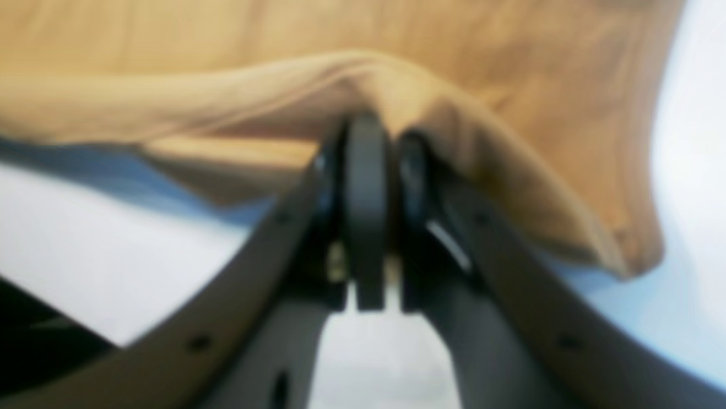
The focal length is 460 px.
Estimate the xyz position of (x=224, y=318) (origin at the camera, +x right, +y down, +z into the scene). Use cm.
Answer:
(-1.8, 1.5, 6.3)

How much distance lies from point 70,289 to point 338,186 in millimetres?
273

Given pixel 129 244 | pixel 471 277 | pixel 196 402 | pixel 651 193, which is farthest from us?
pixel 129 244

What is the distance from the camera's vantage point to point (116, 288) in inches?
11.03

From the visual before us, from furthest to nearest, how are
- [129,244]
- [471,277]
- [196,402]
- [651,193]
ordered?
[129,244] > [651,193] > [471,277] > [196,402]

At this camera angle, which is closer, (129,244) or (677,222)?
(677,222)

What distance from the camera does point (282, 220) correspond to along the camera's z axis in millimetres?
86

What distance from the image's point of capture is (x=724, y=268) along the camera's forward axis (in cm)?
14.8

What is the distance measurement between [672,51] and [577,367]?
0.459ft

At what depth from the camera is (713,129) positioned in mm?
148

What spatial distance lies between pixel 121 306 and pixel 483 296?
266 millimetres

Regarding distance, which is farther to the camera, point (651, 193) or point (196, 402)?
point (651, 193)

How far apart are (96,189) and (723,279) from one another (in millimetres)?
309

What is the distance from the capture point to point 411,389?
20.4 centimetres

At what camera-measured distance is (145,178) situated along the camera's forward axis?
0.264 metres

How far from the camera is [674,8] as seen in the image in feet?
0.469

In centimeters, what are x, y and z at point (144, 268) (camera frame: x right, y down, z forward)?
(-12.2, 3.5, 26.8)

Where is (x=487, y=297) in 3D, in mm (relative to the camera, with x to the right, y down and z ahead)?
(19, 14, 69)

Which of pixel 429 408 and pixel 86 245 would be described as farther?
pixel 86 245

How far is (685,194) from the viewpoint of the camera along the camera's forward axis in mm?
152

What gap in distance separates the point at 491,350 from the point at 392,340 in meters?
0.142

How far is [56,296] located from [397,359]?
0.233 m

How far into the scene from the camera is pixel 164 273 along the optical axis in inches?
10.33
